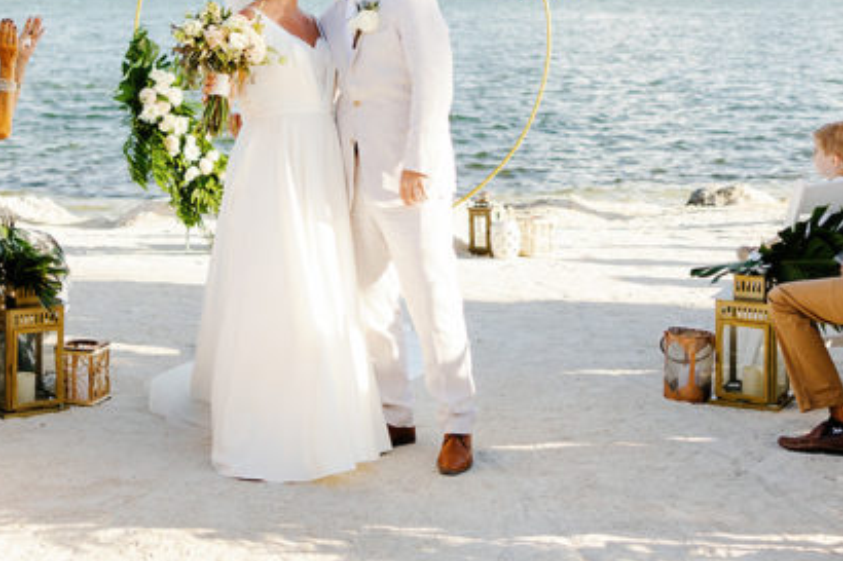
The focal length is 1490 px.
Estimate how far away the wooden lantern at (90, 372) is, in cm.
682.8
